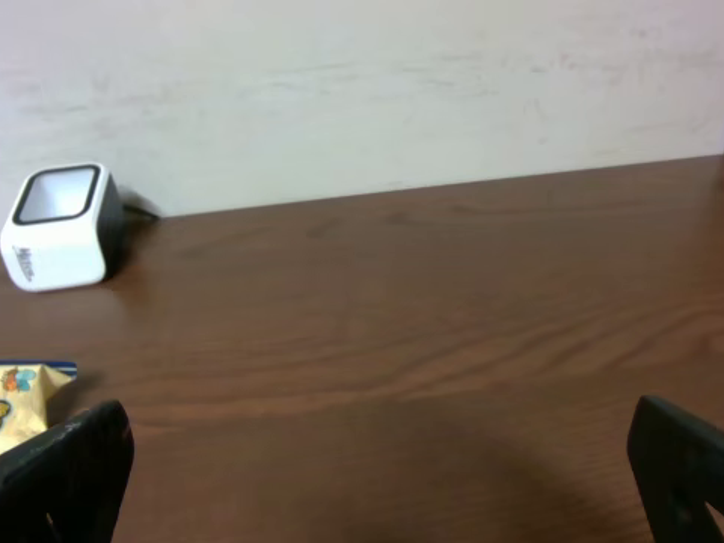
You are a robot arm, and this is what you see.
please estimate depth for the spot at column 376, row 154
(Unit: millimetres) ~578 mm.
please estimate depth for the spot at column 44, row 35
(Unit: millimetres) ~489 mm.
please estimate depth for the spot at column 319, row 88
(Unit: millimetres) ~534 mm.
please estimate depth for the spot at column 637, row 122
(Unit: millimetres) ~582 mm.
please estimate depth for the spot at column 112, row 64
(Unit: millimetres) ~507 mm.
